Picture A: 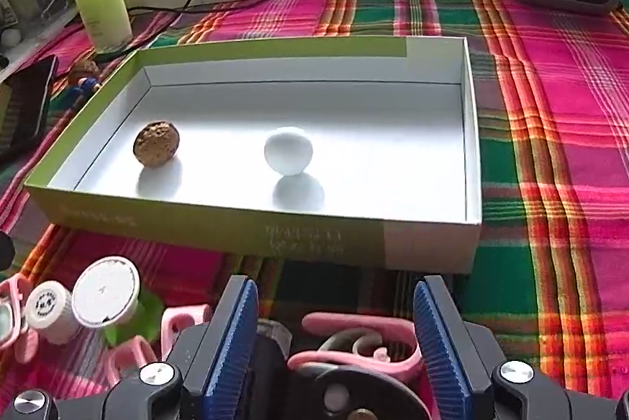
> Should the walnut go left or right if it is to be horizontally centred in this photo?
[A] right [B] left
[A]
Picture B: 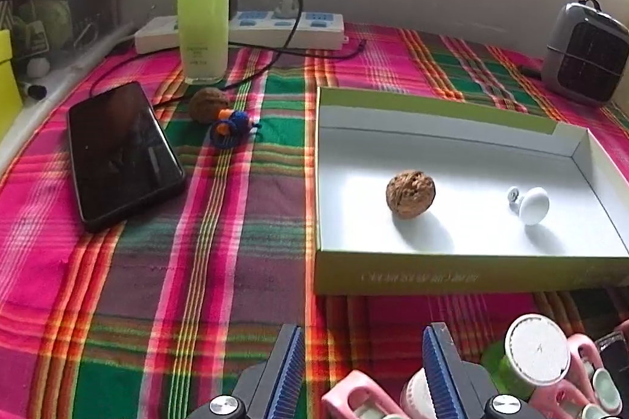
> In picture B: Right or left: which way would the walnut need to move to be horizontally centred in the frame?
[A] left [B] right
[A]
